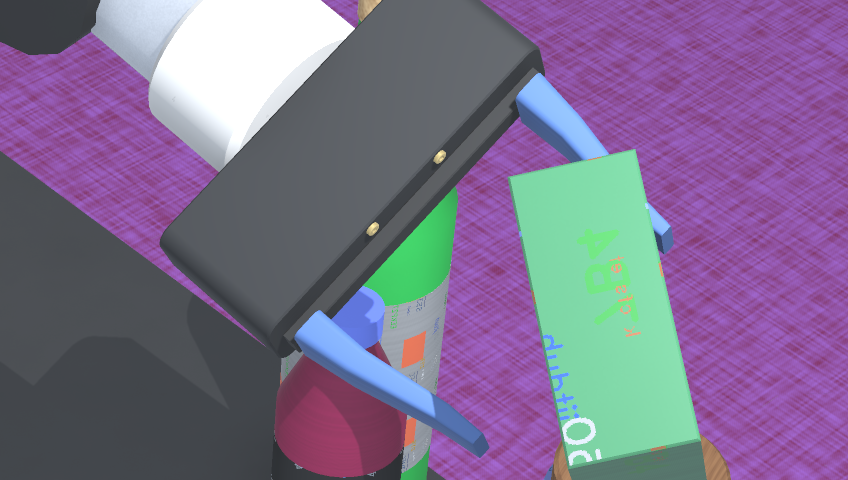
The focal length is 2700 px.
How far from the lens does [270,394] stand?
4.602ft

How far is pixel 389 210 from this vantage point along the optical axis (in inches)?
36.28

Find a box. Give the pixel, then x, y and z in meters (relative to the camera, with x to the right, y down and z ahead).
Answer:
(606,322), at (0.055, 0.025, 0.820)

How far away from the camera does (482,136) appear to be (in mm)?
932

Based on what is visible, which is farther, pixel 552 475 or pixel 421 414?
pixel 552 475

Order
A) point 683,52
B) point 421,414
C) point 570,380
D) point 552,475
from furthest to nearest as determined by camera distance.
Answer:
point 683,52 → point 552,475 → point 421,414 → point 570,380

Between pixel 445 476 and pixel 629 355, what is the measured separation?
1714 mm

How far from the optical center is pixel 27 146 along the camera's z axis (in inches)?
112.85

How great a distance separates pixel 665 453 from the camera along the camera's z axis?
81.1 cm

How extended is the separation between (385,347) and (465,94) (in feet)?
1.11

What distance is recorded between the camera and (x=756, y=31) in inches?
124.36

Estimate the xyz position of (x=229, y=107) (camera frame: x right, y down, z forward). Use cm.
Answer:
(-6.7, -4.5, 92.2)

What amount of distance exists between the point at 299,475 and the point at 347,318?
0.272 ft

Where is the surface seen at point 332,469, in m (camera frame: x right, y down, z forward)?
(-0.041, 0.102, 1.195)

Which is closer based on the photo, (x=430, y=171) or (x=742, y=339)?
(x=430, y=171)

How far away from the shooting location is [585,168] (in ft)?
2.74

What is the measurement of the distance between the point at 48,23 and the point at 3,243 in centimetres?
53.5

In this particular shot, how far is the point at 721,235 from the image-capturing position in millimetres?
2844
